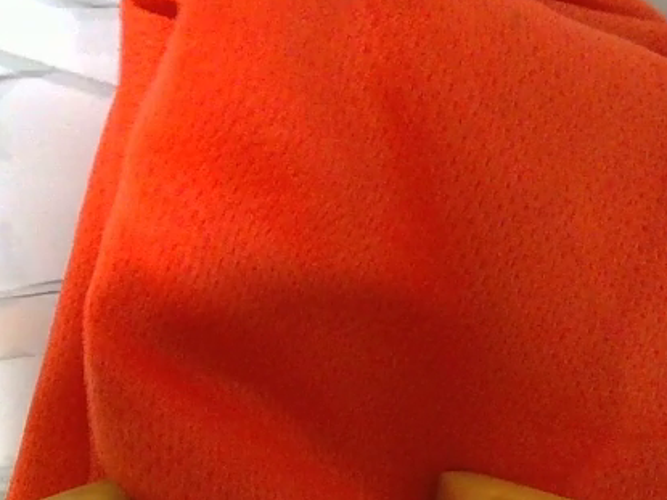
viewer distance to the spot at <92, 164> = 93 mm.
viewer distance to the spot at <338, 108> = 84 mm.
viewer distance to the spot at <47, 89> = 91 mm.
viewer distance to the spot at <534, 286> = 90 mm.
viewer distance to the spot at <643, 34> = 107 mm.
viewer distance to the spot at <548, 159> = 91 mm.
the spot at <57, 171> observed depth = 92 mm.
